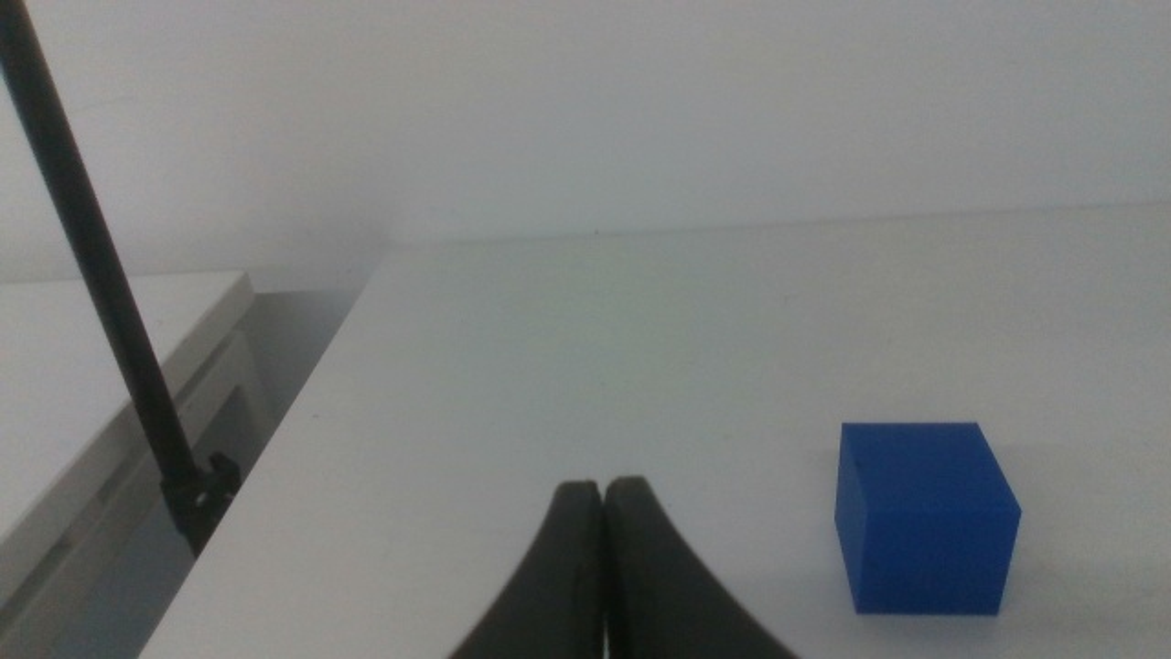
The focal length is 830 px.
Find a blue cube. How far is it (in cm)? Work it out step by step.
Location: (924, 518)
Opposite edges: (927, 423), (927, 614)
Span in pixels = 614 - 423 = 191 px
Real span ≈ 6.9 cm
Distance = focal length × real span / span in pixels = 830 × 6.9 / 191 = 30.0 cm
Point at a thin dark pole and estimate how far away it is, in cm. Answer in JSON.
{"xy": [101, 275], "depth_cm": 40.4}
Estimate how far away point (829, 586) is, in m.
0.316
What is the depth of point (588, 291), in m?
0.547
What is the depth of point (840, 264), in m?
0.550
